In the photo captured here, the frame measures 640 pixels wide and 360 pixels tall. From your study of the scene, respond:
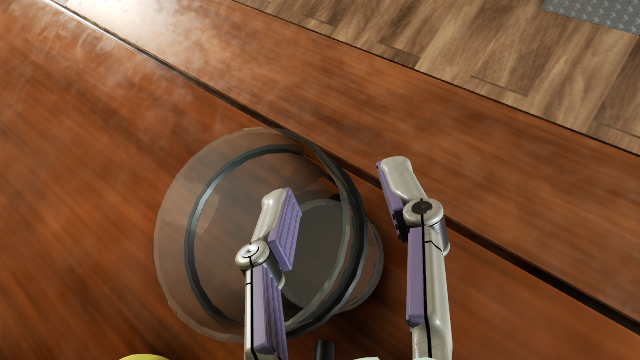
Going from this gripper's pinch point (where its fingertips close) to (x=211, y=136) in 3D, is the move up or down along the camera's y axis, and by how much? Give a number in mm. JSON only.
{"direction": "up", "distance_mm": 63}

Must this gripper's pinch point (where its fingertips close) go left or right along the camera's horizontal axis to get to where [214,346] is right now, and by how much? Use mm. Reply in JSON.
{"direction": "left", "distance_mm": 108}

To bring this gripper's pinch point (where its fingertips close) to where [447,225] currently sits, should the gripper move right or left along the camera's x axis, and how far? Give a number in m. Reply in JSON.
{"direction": "right", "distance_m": 0.107}

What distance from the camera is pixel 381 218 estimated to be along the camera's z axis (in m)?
0.304

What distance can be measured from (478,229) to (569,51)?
35.92 inches

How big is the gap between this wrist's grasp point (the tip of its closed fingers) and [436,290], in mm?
59

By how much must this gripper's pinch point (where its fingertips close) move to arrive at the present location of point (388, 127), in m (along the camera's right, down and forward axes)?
(0.134, -0.119, 0.537)

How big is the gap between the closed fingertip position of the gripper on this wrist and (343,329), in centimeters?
19.6

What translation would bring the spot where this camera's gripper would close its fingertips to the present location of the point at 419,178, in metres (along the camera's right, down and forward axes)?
(0.183, -0.014, 0.489)

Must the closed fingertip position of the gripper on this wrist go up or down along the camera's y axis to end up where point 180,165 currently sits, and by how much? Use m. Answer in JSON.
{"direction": "up", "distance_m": 0.029}

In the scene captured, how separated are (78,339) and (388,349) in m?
0.329

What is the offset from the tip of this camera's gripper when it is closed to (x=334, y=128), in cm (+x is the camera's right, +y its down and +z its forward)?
(2.4, -12.2, 56.9)

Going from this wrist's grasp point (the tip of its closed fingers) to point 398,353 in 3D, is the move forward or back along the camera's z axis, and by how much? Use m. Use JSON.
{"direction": "forward", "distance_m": 0.138}

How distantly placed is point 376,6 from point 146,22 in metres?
0.874

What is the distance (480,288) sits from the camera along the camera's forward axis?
10.47 inches

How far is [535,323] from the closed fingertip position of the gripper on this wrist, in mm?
223

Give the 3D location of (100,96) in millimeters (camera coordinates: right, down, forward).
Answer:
(-311, -118, 459)

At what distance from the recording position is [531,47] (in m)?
1.115

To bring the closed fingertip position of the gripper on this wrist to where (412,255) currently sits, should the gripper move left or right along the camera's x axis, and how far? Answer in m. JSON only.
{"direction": "right", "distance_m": 0.017}

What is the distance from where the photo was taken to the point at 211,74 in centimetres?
83.9
